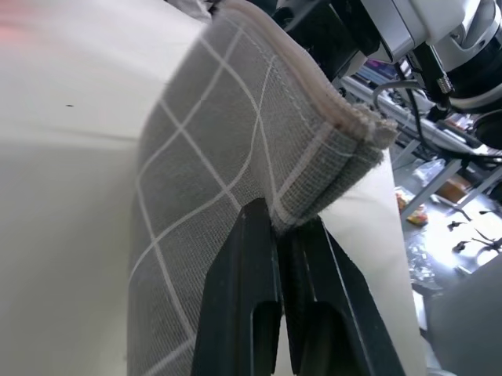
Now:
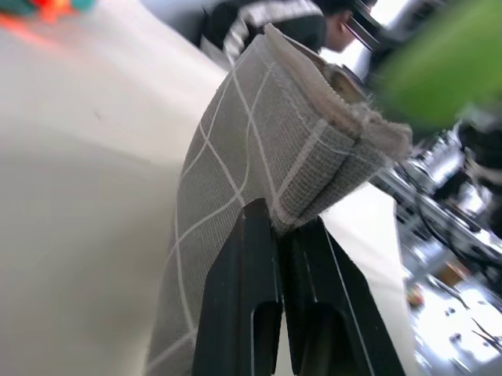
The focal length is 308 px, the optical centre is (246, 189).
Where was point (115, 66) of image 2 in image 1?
[75, 37]
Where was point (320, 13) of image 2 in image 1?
out of view
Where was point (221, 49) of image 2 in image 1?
out of view
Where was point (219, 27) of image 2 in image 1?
out of view
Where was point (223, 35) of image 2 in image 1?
out of view
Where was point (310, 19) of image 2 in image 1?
out of view
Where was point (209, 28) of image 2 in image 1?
out of view
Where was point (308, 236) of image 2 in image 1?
on the gripper
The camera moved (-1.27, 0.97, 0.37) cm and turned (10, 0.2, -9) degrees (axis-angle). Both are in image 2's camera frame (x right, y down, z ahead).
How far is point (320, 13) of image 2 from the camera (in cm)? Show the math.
In image 1: out of view, so can't triangulate
Depth by eye ~ 89.8 cm
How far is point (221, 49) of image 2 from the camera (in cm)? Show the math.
In image 1: out of view, so can't triangulate
Depth by eye ~ 88.2 cm
